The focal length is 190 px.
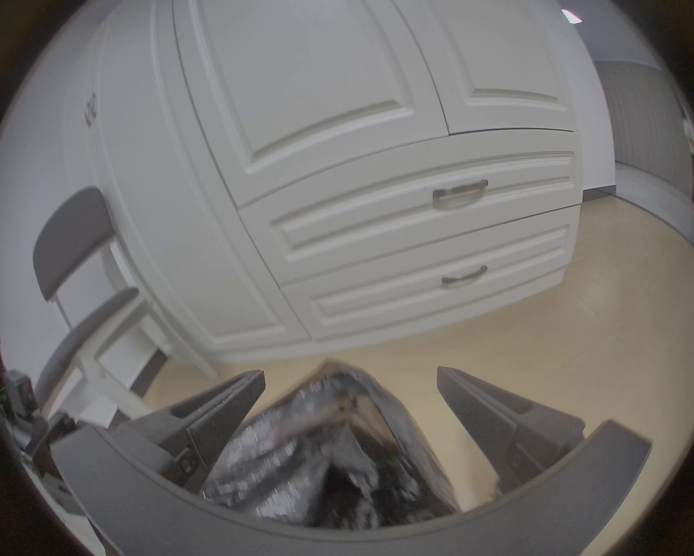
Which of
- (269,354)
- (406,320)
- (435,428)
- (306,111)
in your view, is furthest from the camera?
(269,354)

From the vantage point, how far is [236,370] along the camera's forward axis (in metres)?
0.576

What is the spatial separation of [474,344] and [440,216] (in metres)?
0.321

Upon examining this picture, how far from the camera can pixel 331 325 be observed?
46.0 centimetres

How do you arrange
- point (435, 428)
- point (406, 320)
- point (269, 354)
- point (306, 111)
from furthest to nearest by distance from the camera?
1. point (269, 354)
2. point (406, 320)
3. point (435, 428)
4. point (306, 111)

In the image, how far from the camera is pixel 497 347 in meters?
0.358

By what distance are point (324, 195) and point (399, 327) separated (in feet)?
1.189

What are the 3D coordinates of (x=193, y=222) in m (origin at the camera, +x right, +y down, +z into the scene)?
(-0.328, -0.120, 0.321)

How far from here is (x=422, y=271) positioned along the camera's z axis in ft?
1.226

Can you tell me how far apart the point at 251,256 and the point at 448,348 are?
505 mm

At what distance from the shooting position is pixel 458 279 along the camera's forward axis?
0.378 m

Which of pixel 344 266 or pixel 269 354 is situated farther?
pixel 269 354

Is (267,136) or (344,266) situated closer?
(267,136)

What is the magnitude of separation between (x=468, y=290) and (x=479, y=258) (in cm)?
8.5

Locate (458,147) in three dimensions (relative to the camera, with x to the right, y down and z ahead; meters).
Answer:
(0.187, -0.219, 0.244)

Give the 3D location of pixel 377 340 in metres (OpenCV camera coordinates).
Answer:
(0.086, 0.170, 0.498)

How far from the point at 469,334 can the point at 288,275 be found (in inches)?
18.33

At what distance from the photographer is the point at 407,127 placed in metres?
0.238

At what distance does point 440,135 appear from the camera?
24.1 centimetres

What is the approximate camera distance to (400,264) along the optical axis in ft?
1.200

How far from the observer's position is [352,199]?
30.2cm

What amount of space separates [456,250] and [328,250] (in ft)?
0.849
